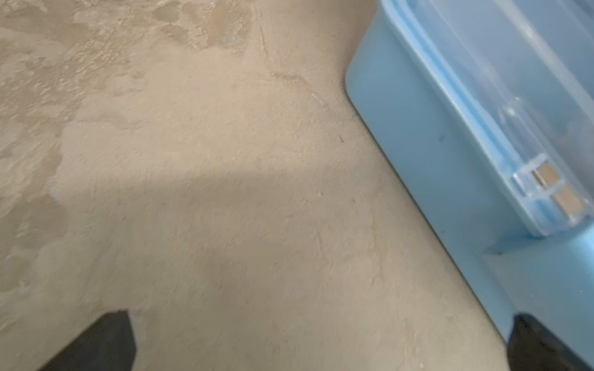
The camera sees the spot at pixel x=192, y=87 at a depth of 18.8cm.
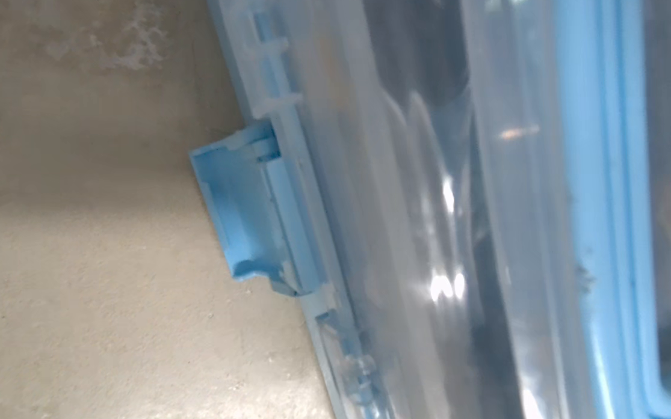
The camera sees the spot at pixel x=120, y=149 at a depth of 15.0cm.
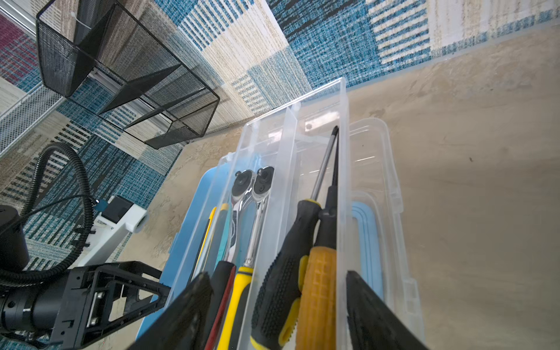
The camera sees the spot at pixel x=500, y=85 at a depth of 21.9cm.
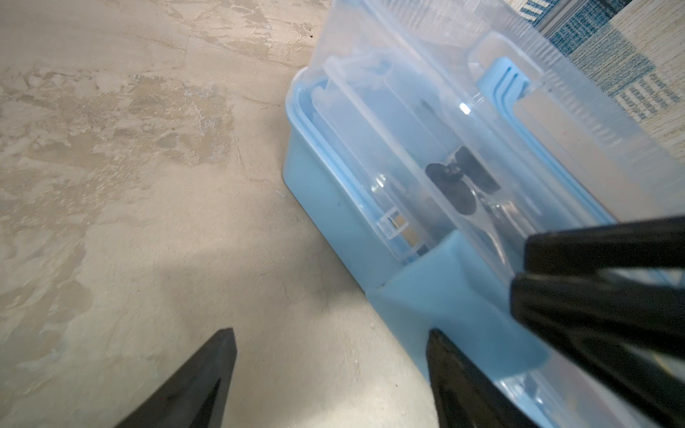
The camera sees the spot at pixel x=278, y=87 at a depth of 23.8cm.
